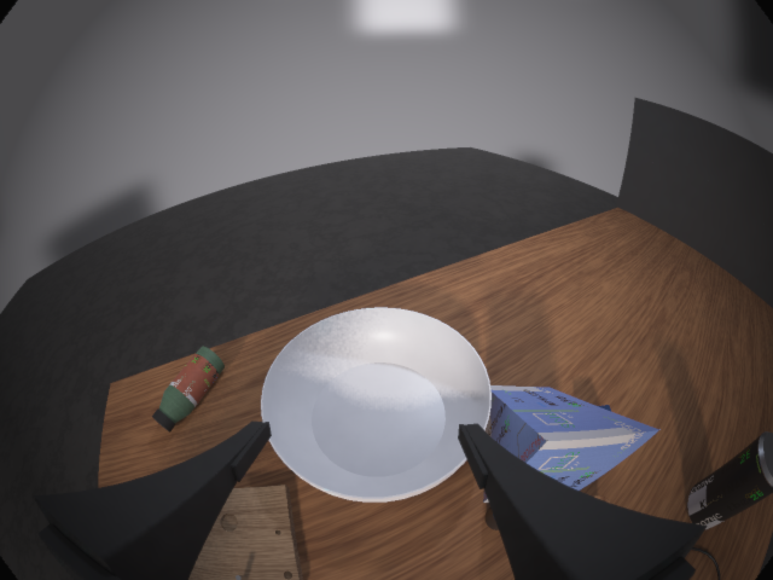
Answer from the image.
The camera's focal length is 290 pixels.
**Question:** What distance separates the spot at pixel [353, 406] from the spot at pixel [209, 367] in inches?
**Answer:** 7.5

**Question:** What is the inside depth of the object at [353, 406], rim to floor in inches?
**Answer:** 2.3

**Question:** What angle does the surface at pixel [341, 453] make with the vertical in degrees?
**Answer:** 90

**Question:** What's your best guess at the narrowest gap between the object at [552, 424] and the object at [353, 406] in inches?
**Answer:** 0.3

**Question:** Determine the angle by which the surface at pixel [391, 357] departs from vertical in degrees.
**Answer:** 56

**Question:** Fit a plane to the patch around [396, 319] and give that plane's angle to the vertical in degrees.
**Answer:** 8

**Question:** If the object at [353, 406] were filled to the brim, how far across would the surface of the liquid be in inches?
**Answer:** 8.5

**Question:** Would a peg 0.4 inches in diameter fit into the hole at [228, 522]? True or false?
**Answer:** true

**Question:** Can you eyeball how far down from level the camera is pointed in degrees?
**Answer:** 37

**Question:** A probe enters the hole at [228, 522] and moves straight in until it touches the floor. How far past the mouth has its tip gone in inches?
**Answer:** 0.2

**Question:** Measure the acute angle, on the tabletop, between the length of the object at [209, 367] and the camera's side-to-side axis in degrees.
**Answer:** 73

